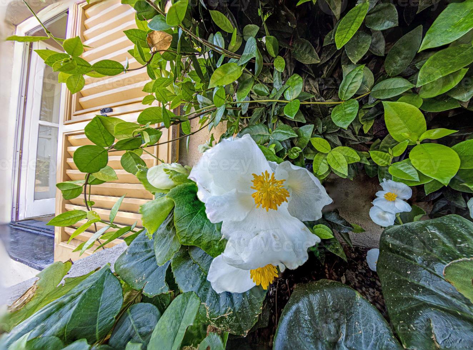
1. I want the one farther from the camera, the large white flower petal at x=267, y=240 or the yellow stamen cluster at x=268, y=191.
the yellow stamen cluster
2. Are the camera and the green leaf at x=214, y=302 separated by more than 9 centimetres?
yes
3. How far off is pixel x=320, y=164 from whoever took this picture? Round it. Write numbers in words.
twenty-six centimetres
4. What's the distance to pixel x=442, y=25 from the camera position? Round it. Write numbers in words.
eighteen centimetres
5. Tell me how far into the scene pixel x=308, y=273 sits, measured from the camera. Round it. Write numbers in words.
twenty-nine centimetres
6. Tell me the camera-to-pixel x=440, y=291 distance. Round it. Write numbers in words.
seventeen centimetres
